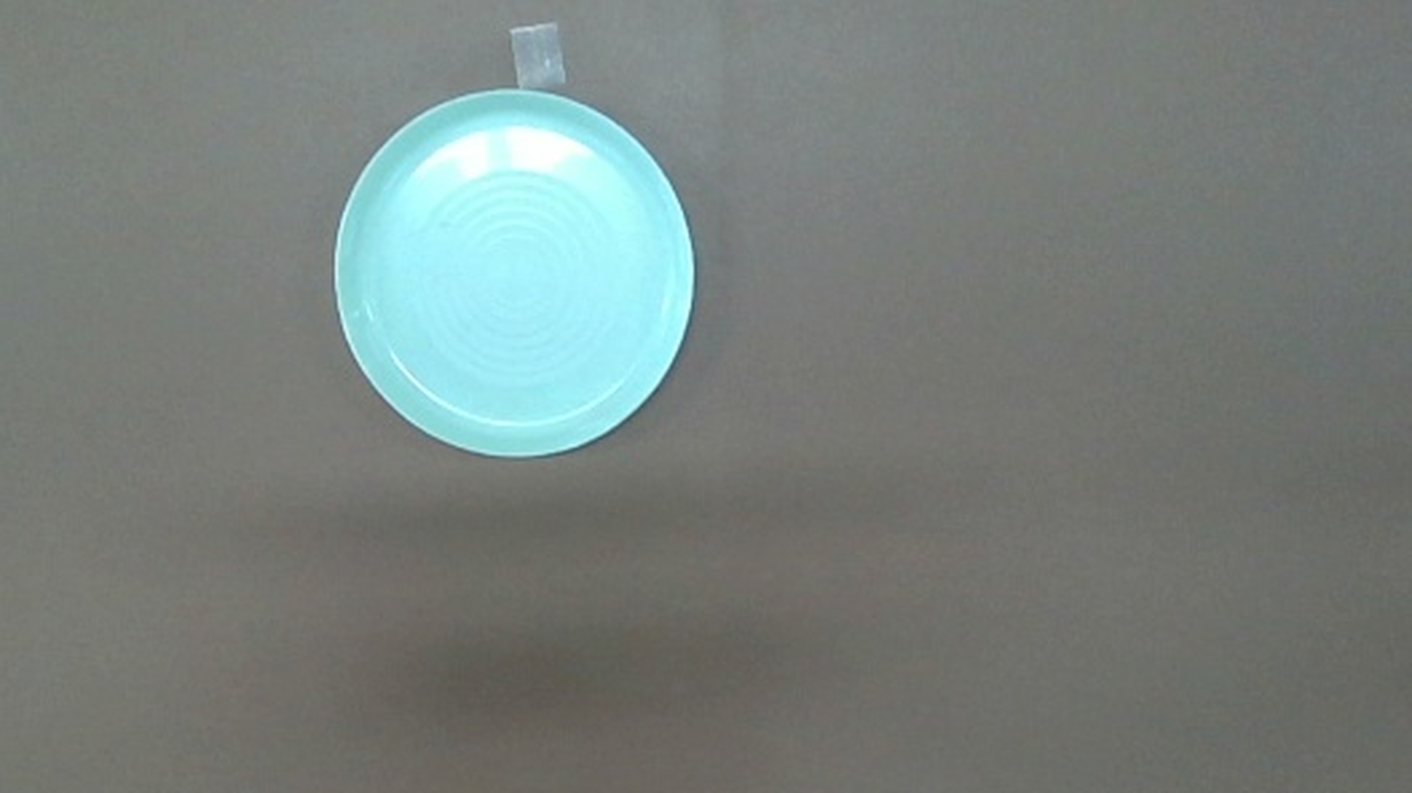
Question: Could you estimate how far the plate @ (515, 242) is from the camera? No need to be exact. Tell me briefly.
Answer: The plate @ (515, 242) appears at a camera distance of 0.54 m.

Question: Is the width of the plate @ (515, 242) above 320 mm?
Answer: No

